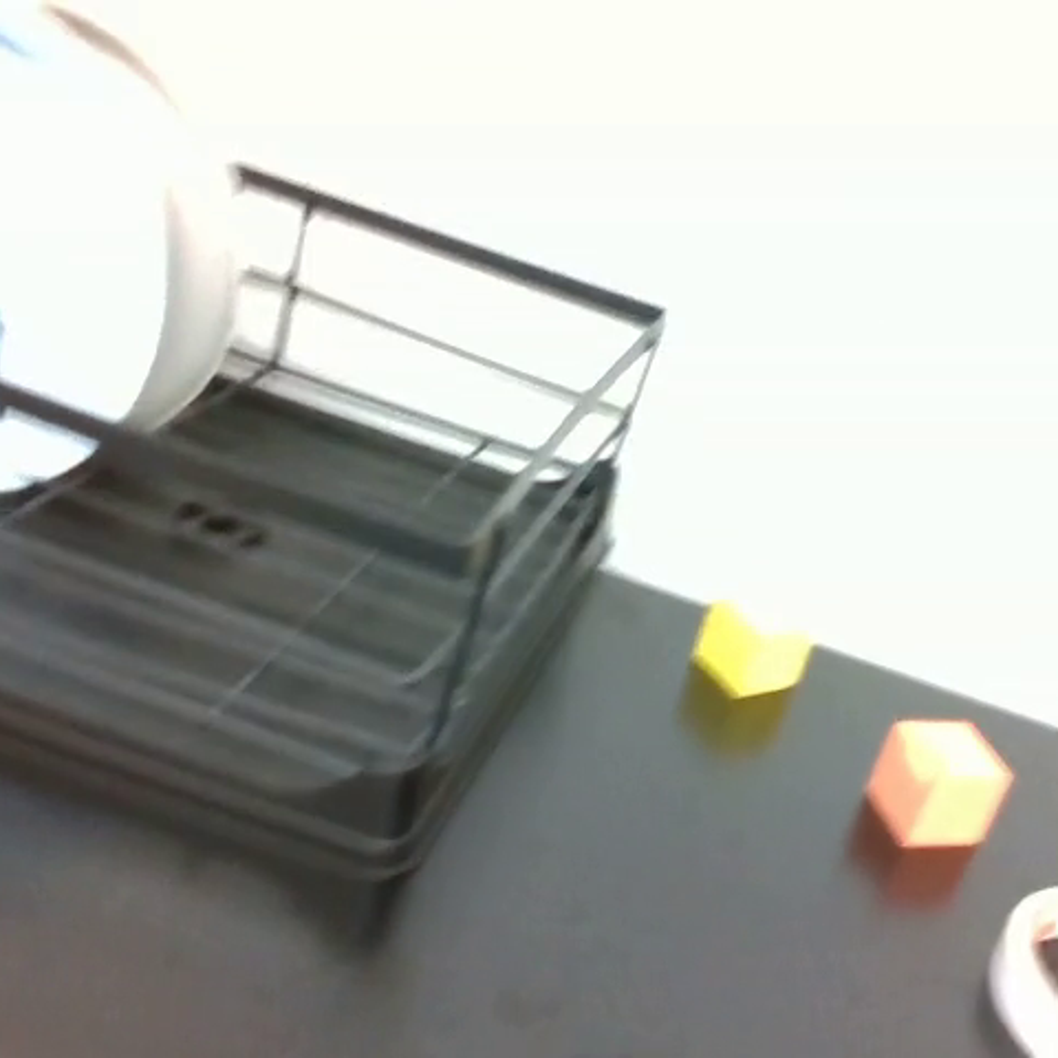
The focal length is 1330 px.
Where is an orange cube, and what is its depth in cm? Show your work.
Pixel: (935, 787)
Endpoints: (909, 853), (965, 721)
Span in the image = sqrt((965 - 909)^2 + (853 - 721)^2) = 143 px
Real span: about 6.3 cm
Distance from the camera = focal length * real span / span in the image = 1330 * 6.3 / 143 = 58.6 cm
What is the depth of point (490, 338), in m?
0.707
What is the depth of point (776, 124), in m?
0.622
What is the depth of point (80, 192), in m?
0.577
